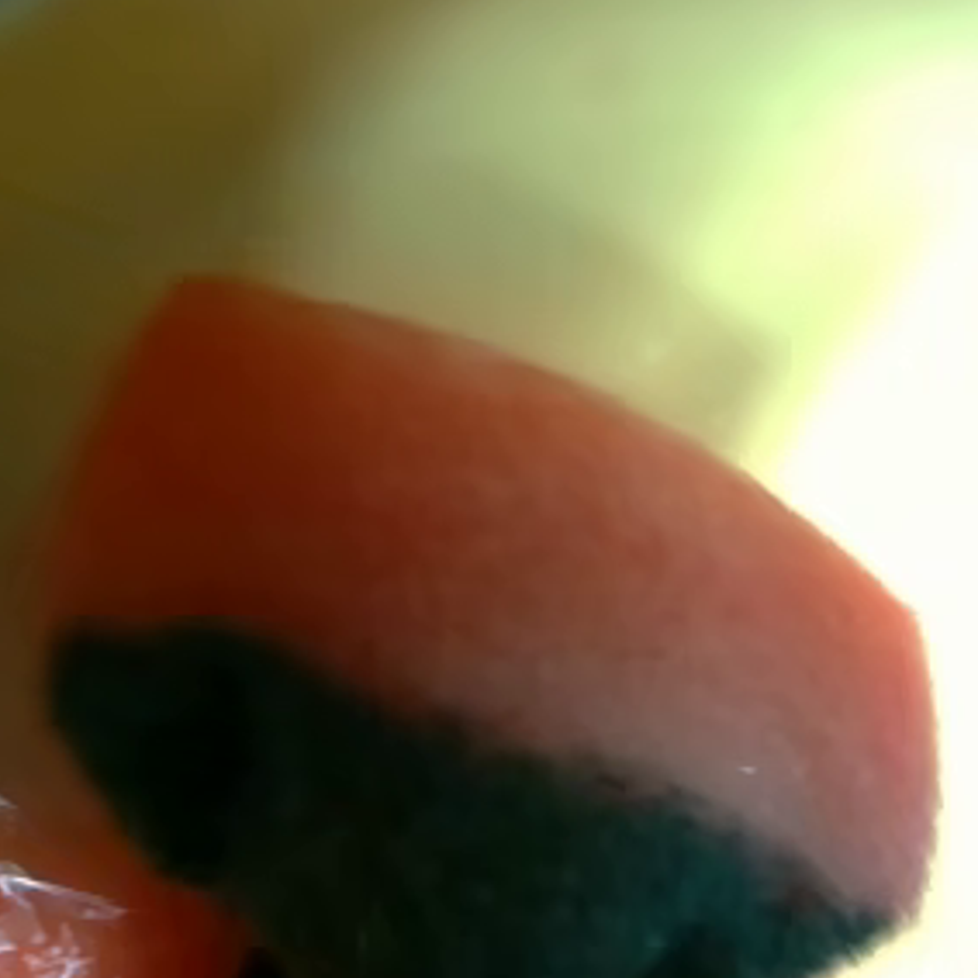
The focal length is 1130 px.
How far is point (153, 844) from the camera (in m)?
0.08
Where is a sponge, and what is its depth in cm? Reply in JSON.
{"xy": [492, 692], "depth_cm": 7.4}
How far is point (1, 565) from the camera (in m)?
0.08
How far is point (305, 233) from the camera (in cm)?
7.3
